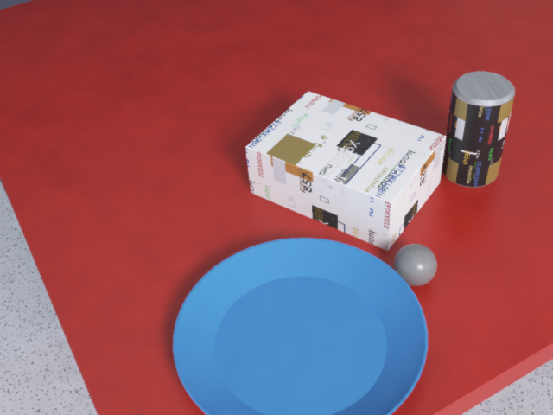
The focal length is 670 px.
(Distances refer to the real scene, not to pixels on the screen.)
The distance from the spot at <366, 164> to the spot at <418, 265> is 129 millimeters.
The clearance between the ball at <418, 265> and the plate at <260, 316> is 4 millimeters.
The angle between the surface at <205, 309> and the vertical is 59°.
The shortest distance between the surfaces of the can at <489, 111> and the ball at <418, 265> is 135 millimeters.
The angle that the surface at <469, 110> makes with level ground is 90°.
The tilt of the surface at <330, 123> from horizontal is 0°.
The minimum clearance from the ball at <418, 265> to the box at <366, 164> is 25 millimeters.
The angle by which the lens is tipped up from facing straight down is 47°.
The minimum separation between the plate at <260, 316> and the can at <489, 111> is 171 millimeters.
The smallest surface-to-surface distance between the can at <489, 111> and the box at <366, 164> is 10 millimeters.
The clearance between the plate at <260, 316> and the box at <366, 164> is 34 millimeters.
